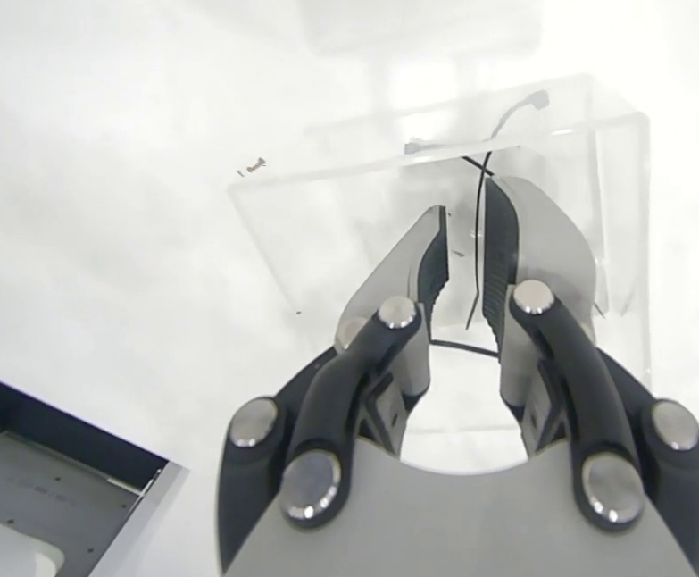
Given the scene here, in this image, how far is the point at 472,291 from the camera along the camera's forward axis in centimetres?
15.0

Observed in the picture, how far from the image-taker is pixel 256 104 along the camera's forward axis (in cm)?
13.1

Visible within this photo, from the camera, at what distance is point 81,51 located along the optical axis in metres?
0.140

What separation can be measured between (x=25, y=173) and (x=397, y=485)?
182mm

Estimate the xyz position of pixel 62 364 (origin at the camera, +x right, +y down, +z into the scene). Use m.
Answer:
(-0.133, 0.031, 0.260)

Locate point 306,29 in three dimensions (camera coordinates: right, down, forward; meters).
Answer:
(-0.013, -0.074, 0.110)

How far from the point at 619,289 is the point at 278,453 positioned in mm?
120

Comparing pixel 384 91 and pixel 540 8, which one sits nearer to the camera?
pixel 540 8

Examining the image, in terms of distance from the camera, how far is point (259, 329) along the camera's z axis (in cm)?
19.9

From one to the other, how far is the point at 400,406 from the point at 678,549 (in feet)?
0.168

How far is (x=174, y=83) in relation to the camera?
13.6cm

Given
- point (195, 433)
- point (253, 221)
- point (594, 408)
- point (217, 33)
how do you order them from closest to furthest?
point (594, 408)
point (217, 33)
point (253, 221)
point (195, 433)

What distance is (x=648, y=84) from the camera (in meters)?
0.084

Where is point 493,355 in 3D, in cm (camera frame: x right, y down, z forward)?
(6.1, 2.9, 16.7)

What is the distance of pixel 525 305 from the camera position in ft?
0.255

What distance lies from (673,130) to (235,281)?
0.171 m

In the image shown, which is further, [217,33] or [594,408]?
[217,33]

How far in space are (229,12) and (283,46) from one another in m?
0.017

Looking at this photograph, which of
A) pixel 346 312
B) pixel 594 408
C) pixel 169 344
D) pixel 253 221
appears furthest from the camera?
pixel 169 344

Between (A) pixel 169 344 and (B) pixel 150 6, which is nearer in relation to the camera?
(B) pixel 150 6

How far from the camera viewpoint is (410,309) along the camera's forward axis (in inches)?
3.36

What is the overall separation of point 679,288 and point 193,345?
0.688ft

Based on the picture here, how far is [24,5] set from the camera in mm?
136
